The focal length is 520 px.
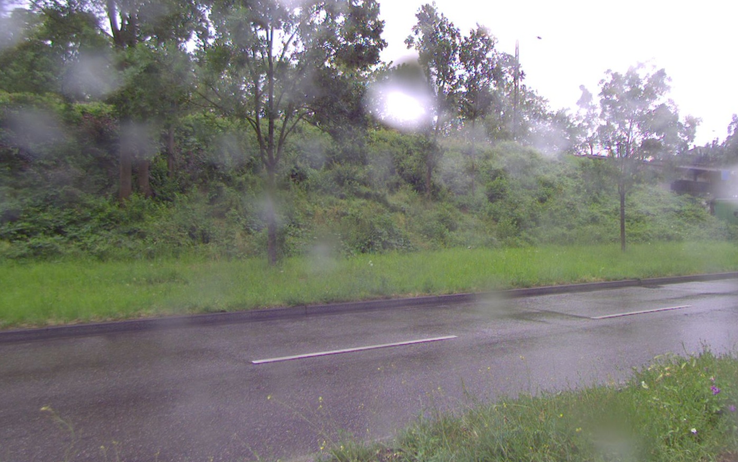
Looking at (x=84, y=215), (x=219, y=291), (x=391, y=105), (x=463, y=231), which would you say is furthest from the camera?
(x=391, y=105)

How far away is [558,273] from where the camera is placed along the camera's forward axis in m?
13.6

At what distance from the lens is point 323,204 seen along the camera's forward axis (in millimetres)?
20240

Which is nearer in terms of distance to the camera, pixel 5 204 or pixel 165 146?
pixel 5 204

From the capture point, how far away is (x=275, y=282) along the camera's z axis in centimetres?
1154

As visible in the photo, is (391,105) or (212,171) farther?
(391,105)

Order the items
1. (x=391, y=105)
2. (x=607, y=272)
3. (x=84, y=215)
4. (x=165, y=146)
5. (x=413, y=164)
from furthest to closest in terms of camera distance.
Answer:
1. (x=391, y=105)
2. (x=413, y=164)
3. (x=165, y=146)
4. (x=84, y=215)
5. (x=607, y=272)

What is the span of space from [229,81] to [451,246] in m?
9.93

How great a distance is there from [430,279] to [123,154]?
455 inches

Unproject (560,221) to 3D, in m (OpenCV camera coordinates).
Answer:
(9.39, -0.44, 25.26)

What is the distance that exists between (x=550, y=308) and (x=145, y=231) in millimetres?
11658

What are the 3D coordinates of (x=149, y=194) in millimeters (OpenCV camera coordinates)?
(-7483, -1212, 17982)

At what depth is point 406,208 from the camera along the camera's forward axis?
22.1 meters

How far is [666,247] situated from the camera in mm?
22214

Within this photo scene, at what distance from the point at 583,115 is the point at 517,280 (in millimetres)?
11291

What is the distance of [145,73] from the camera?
390 inches

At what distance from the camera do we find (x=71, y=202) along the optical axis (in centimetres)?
1611

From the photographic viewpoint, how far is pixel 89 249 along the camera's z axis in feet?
46.0

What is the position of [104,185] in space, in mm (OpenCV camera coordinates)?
(-8917, -1496, 17864)

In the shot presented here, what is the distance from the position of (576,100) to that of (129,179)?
55.7ft

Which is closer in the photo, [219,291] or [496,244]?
[219,291]

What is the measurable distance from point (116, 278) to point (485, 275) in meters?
8.32

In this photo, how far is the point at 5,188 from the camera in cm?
1579
